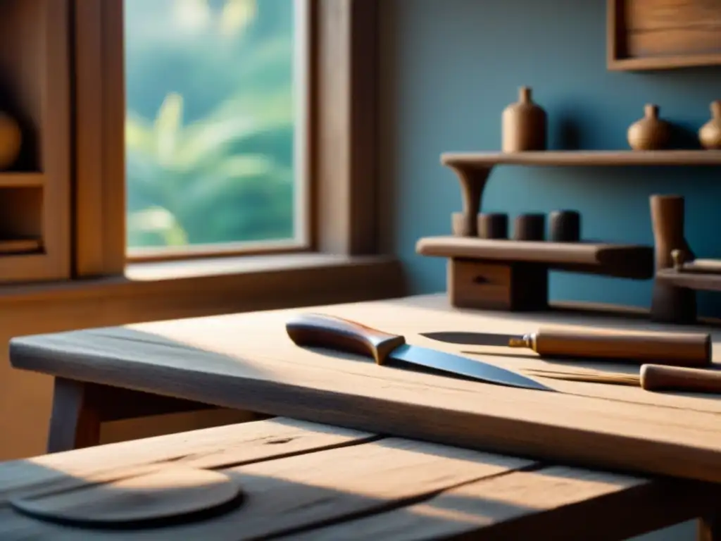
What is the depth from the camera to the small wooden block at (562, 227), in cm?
340.7
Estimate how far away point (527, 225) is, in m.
3.428
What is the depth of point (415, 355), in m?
2.478
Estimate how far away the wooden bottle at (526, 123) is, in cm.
378.2
